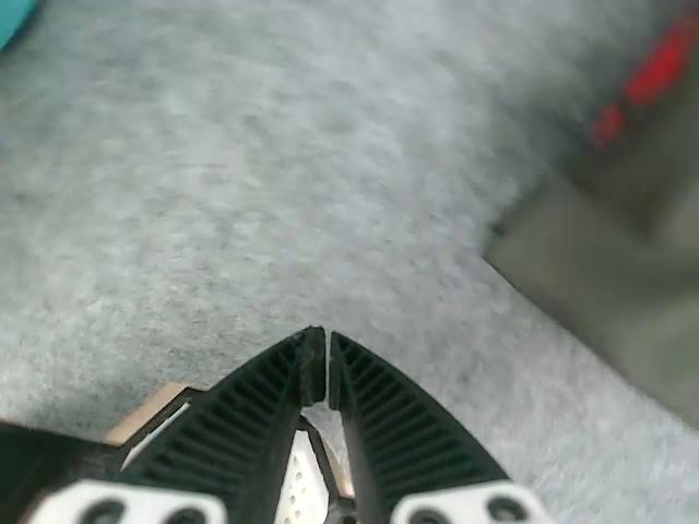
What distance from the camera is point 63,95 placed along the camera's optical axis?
0.20 metres

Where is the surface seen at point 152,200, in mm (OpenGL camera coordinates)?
(-90, 27, -213)

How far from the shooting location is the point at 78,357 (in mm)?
247

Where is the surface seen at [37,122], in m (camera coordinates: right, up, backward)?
(-0.131, 0.057, -0.200)

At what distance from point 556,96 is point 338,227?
0.10m

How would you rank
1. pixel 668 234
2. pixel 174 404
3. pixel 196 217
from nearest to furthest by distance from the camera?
pixel 668 234 → pixel 196 217 → pixel 174 404

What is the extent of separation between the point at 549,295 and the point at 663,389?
0.07m

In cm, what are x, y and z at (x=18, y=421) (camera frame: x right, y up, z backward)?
(-18.3, -8.5, -26.4)

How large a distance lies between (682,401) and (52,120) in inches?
11.36

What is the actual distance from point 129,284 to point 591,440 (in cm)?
25.1

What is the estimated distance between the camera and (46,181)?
21.0cm

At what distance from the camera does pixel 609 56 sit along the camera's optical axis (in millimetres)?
189

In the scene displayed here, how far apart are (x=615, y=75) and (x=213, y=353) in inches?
8.45

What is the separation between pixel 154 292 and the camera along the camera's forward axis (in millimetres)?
232

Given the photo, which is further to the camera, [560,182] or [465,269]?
[465,269]

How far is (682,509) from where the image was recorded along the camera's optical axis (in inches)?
11.37

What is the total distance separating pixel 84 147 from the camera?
0.671 feet

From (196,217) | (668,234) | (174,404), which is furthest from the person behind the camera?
(174,404)

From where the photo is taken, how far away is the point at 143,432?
263 millimetres

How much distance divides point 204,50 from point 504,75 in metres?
0.12

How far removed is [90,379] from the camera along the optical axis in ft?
0.83

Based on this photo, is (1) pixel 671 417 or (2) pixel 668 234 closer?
(2) pixel 668 234
